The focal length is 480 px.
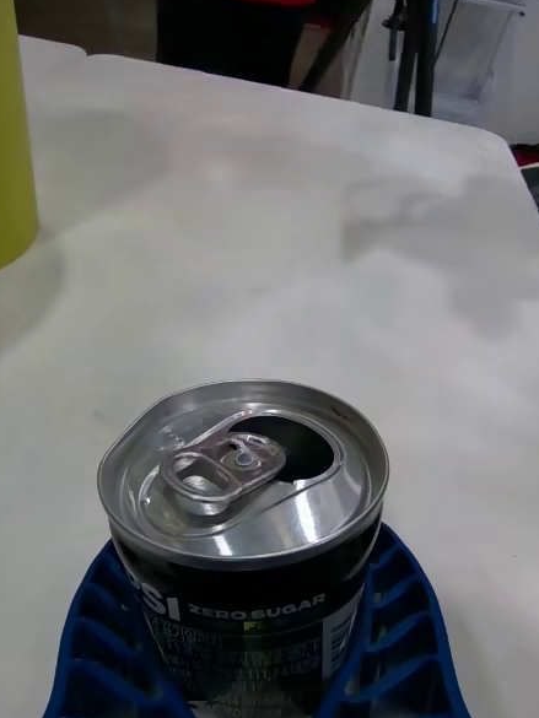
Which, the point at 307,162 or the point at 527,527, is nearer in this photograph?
the point at 527,527

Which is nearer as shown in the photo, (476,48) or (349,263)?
(349,263)

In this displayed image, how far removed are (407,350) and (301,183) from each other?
24.4 centimetres

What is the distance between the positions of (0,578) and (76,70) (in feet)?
2.22

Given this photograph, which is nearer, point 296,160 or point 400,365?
point 400,365

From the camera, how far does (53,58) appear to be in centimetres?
66.6

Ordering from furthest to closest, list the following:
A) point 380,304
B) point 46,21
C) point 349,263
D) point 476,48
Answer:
point 46,21
point 476,48
point 349,263
point 380,304

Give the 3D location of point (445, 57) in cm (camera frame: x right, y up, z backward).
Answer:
(73.3, 126.3, -203.9)

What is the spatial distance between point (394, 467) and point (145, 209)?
30.1 centimetres

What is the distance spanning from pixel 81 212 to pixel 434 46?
3.347 feet

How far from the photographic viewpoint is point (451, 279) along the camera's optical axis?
1.329 feet

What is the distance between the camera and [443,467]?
26.7 centimetres

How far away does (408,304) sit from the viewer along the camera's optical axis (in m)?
0.37

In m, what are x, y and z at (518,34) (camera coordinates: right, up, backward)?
(0.987, 1.284, -1.941)

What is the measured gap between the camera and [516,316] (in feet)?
1.25

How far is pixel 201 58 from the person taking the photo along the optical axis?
3.714 ft

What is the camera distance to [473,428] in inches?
11.43

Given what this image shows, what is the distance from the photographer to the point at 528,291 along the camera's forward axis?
0.41m

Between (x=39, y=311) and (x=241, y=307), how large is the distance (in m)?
0.13

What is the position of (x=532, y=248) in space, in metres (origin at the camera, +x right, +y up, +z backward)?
(0.249, 0.105, -0.461)

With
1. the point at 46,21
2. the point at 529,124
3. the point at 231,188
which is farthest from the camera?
the point at 46,21

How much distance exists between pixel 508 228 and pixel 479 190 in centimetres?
8.0

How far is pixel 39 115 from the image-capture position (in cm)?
52.6
